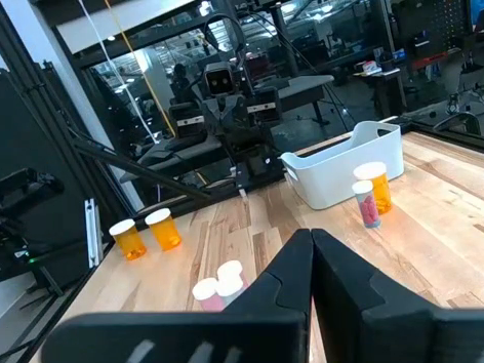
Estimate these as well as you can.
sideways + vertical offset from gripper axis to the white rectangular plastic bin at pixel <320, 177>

Go 0.047 metres to the right and 0.117 metres down.

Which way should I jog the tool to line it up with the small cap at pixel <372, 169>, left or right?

Right, as far as I can tell.

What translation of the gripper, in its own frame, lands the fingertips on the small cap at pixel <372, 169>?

The TCP reaches the small cap at pixel <372, 169> after a tool-frame translation of 0.118 metres to the right, 0.092 metres down and 0.363 metres forward.

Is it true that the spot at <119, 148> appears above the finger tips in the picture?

Yes.

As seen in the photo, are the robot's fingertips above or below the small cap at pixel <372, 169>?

The robot's fingertips appear below the small cap at pixel <372, 169> in the photo.

